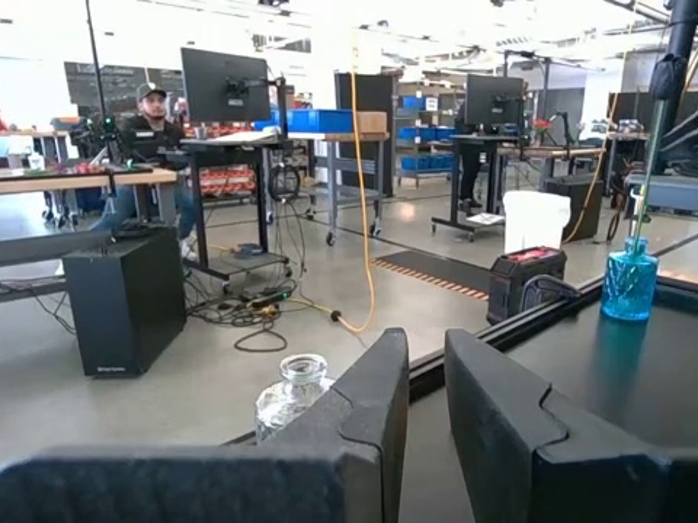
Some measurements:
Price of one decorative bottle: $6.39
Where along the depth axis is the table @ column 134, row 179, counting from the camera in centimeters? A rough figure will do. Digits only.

241

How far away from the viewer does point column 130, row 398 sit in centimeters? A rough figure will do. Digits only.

197

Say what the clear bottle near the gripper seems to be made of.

It seems to be made of clear glass.

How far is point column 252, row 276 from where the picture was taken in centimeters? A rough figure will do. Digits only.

340

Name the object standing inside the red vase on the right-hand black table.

The vase on the right-hand black table is blue, not red, and a thin green stem-like object stands in it.

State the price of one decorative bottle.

$6.39

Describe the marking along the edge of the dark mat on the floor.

diagonal hazard stripes

